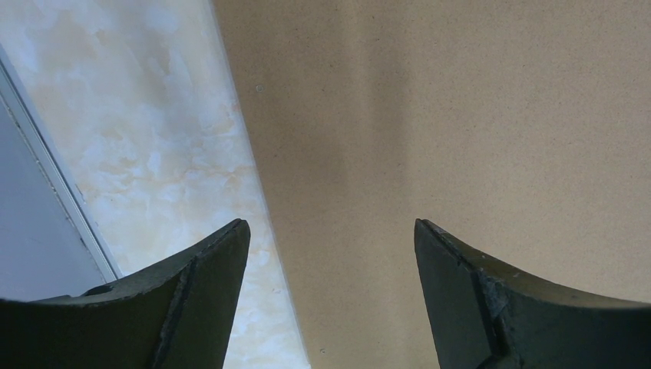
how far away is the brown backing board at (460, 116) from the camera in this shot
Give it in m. Close to 0.187 m.
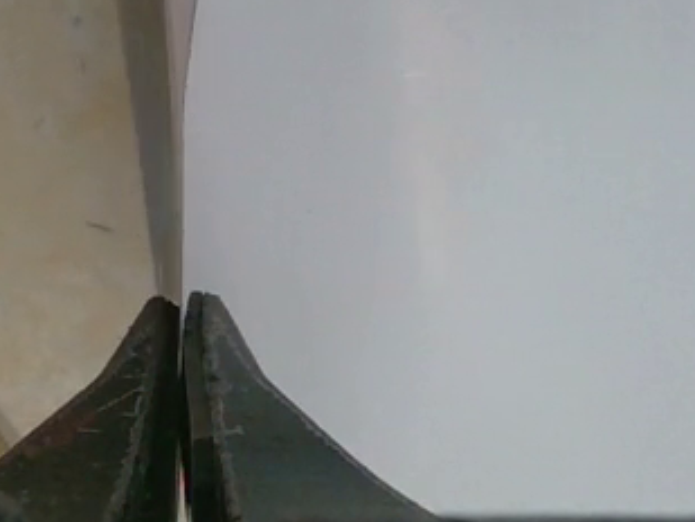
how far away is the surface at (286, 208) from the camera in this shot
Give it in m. Close to 0.260 m.
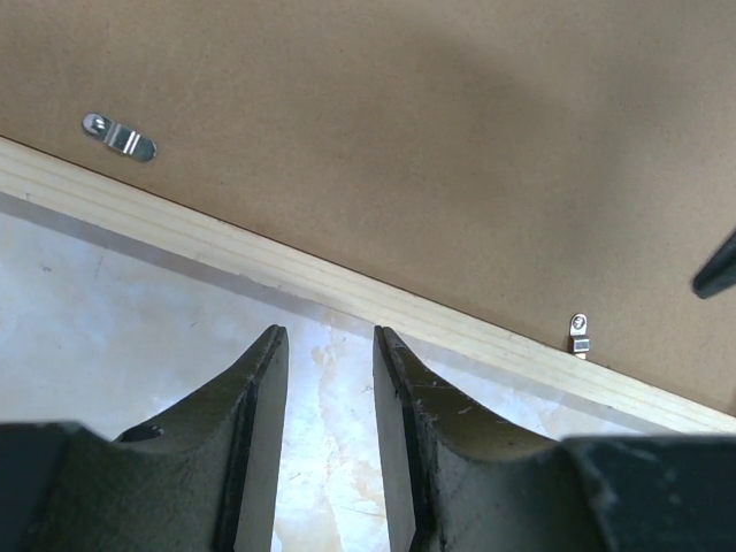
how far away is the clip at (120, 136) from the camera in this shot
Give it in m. Close to 0.155 m.
